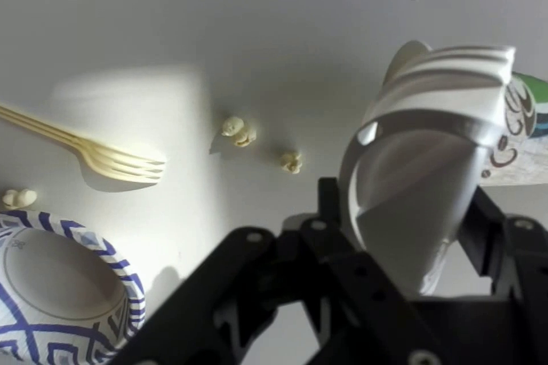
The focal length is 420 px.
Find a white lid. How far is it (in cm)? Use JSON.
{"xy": [418, 182], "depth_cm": 14.6}
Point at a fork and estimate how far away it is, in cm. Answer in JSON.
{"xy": [110, 160], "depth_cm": 30.3}
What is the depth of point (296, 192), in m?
0.326
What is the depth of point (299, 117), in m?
0.300
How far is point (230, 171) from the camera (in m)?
0.319
